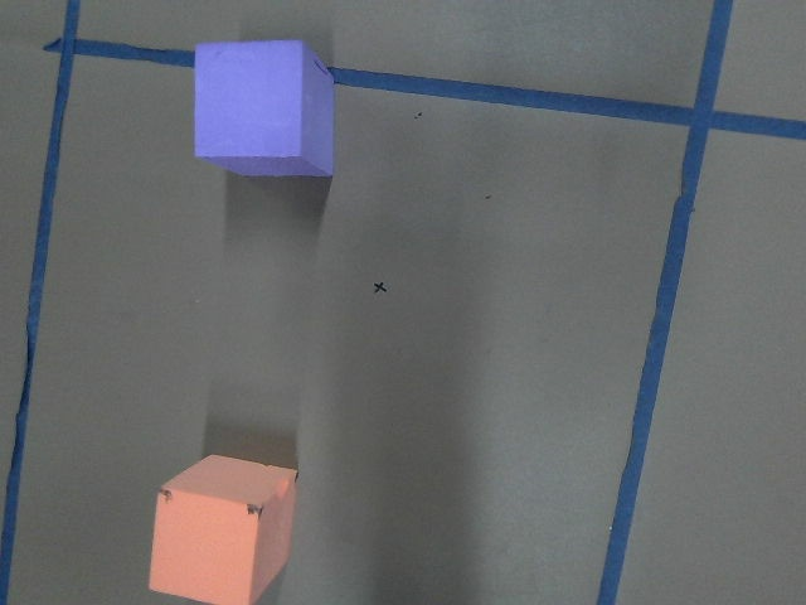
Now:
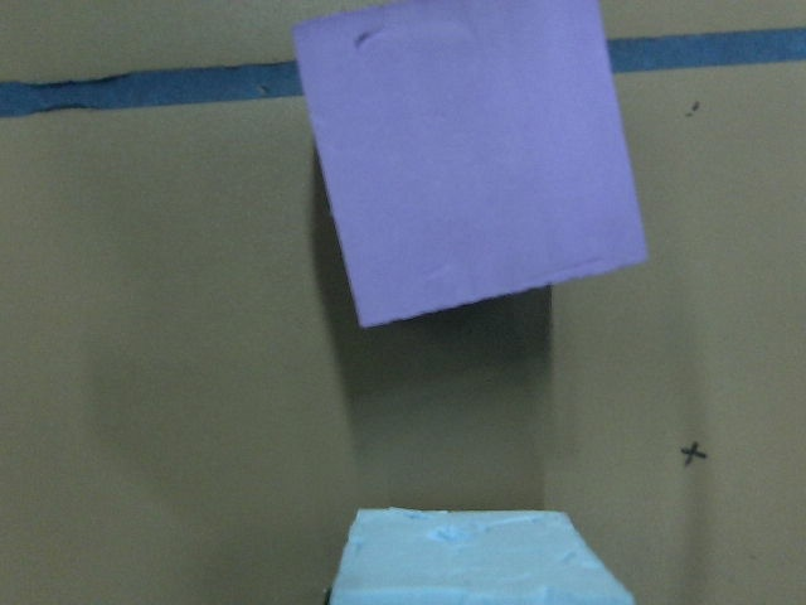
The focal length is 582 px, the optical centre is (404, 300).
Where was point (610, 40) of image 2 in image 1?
[384, 73]
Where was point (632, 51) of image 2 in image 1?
[398, 81]
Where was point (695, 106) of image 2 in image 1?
[420, 114]
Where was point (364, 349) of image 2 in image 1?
[239, 194]
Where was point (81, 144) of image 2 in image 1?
[148, 76]
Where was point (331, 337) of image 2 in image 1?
[226, 184]
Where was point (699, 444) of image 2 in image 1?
[383, 283]
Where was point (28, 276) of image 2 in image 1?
[115, 128]
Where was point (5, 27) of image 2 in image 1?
[131, 21]
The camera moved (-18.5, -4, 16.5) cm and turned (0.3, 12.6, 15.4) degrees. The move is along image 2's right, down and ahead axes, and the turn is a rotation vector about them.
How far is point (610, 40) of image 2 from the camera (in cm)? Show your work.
Same point in image 1: (384, 73)
Lens distortion: small
With the camera's turn undone = (384, 73) rotated by (-0.3, -12.6, -15.4) degrees = (192, 98)
Shift in x = 192 - 610 = -418 px
Pixels from centre = 192 - 404 = -212 px
Depth = (focal length * move right - pixels from centre * move ahead) / shift = (582 * (-18.5) - (-212) * 16.5) / (-418) = (-10767 - (-3498)) / (-418) = -7269 / (-418) = 17.4 cm
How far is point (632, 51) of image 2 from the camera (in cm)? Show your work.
Same point in image 1: (398, 81)
Lens distortion: small
With the camera's turn undone = (398, 81) rotated by (-0.3, -12.6, -15.4) degrees = (209, 103)
Shift in x = 209 - 632 = -423 px
Pixels from centre = 209 - 404 = -195 px
Depth = (focal length * move right - pixels from centre * move ahead) / shift = (582 * (-18.5) - (-195) * 16.5) / (-423) = (-10767 - (-3217.5)) / (-423) = -7549.5 / (-423) = 17.8 cm
